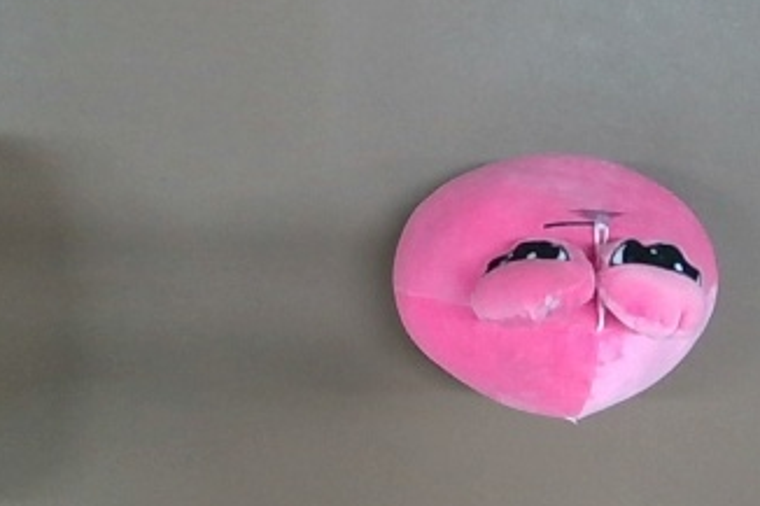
**Question:** In this picture, how far from the camera is the toy seen at (556, 280) in millimetres?
**Answer:** Its depth is about 416 mm.

**Question:** Not the length, the width: how wide is the toy seen at (556, 280) in millimetres?
**Answer:** My estimate is 177 mm.

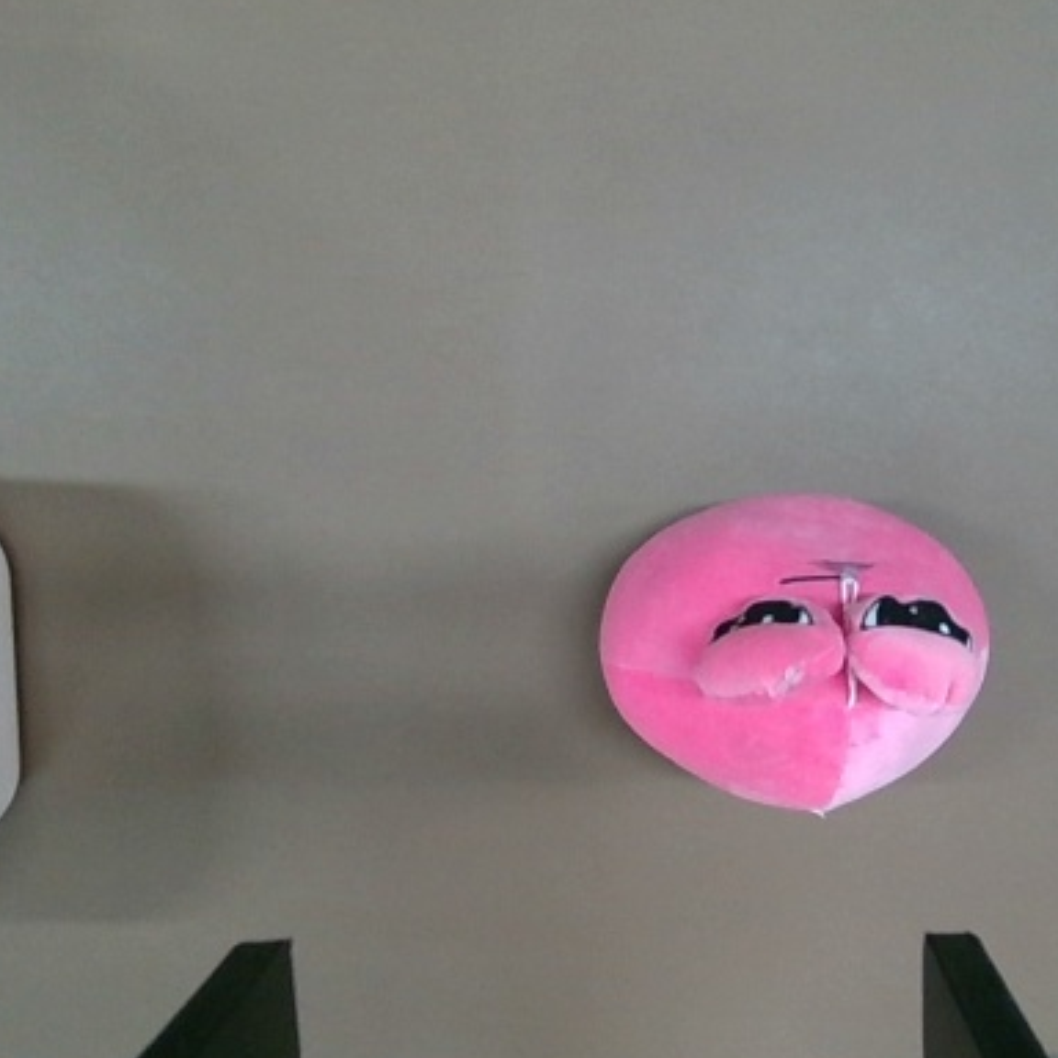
**Question:** In this picture, how far from the camera is the toy seen at (794, 640) in millimetres?
**Answer:** Its depth is about 409 mm.

